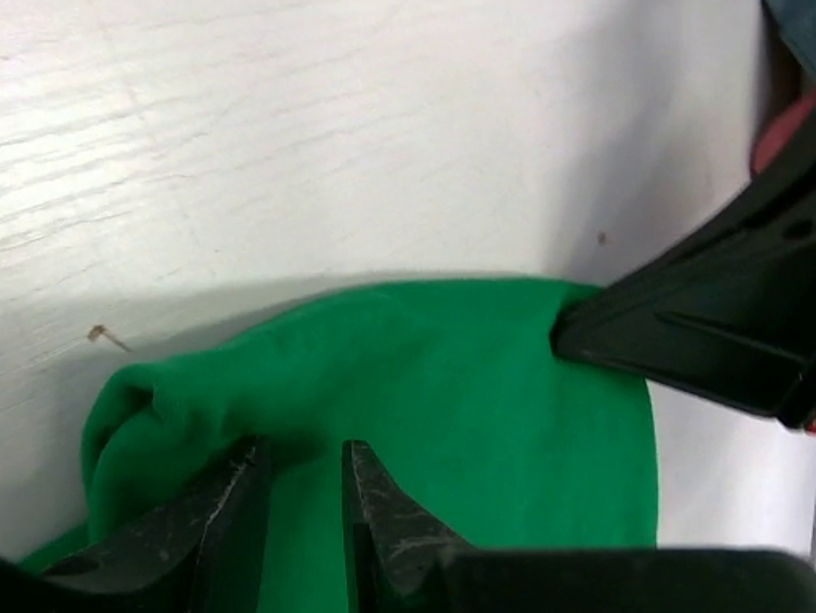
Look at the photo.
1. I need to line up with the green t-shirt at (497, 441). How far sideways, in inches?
2.4 inches right.
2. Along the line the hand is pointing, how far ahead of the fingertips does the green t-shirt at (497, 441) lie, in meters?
0.035 meters.
